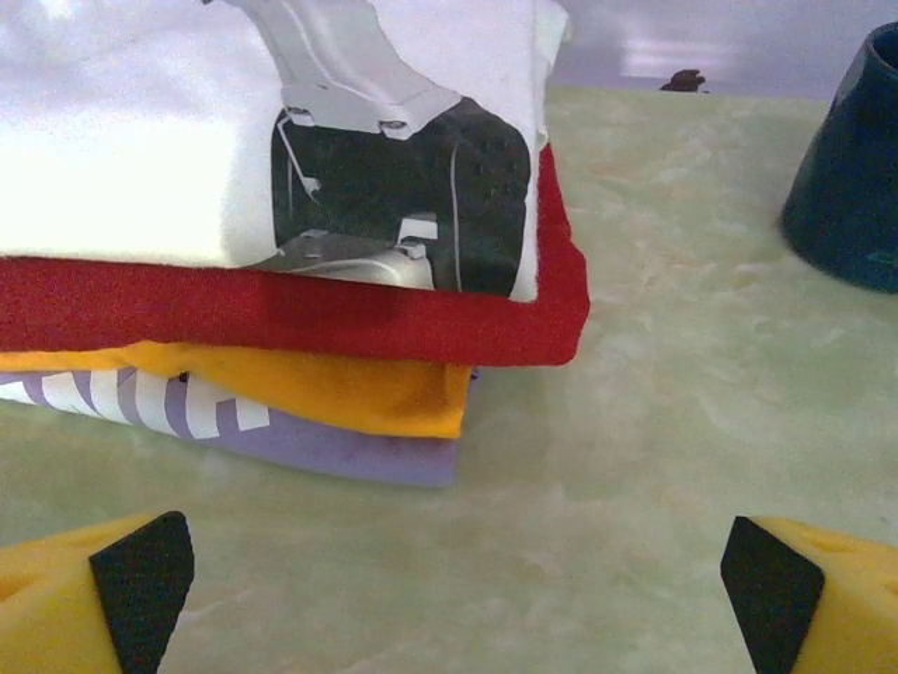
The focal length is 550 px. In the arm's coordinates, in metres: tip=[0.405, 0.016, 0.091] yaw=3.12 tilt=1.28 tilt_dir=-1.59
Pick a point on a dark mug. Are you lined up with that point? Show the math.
Dark mug: pixel (839, 211)
Spot straight below the gripper: (450, 638)
Offset right in the image ≈ 0.164 m
Offset up in the image ≈ 0.161 m
Image right, in the arm's axes = (cos(yaw), sin(yaw)) = (cos(3.12), sin(3.12)) = (-1.000, 0.022)
Image up, in the arm's axes = (-sin(yaw), cos(yaw)) = (-0.022, -1.000)
Move = offset right × image right + offset up × image up = 0.164 × (-1.000, 0.022) + 0.161 × (-0.022, -1.000) = (-0.168, -0.157) m
Goal = tip + move = (0.405, 0.016) + (-0.168, -0.157) = (0.237, -0.141) m
Distance to move = √((-0.168)² + (-0.157)²) = 0.230 m
Lined up (within 0.02 m)? 0.230 ≥ 0.02, so no
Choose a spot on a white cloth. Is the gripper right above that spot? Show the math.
White cloth: pixel (142, 104)
Spot straight below the gripper: (450, 638)
Offset right in the image ≈ -0.077 m
Offset up in the image ≈ 0.083 m
Image right, in the arm's axes = (cos(yaw), sin(yaw)) = (cos(3.12), sin(3.12)) = (-1.000, 0.022)
Image up, in the arm's axes = (-sin(yaw), cos(yaw)) = (-0.022, -1.000)
Move = offset right × image right + offset up × image up = -0.077 × (-1.000, 0.022) + 0.083 × (-0.022, -1.000) = (0.075, -0.085) m
Goal = tip + move = (0.405, 0.016) + (0.075, -0.085) = (0.480, -0.069) m
Distance to move = √(0.075² + (-0.085)²) = 0.113 m
Lined up (within 0.02 m)? 0.113 ≥ 0.02, so no
